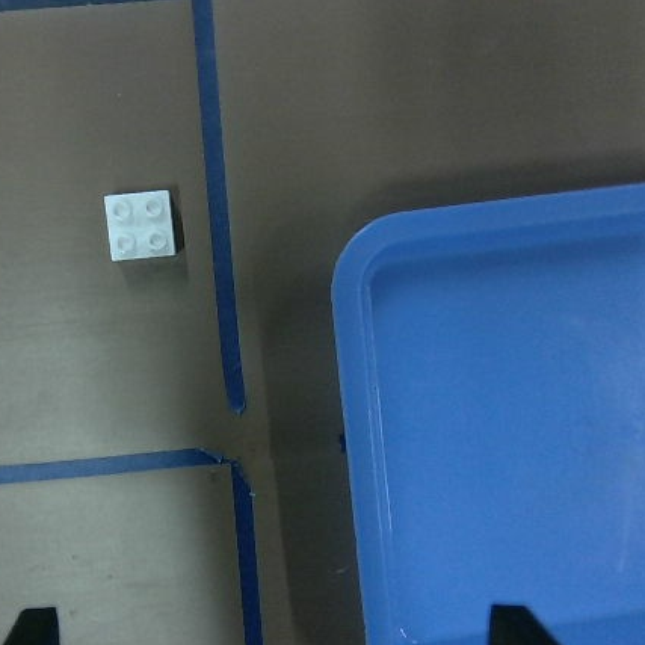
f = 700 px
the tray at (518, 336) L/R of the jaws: right
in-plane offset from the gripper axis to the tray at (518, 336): 14cm to the right, 5cm up
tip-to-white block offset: 5cm to the left, 11cm up, 19cm forward
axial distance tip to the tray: 20cm
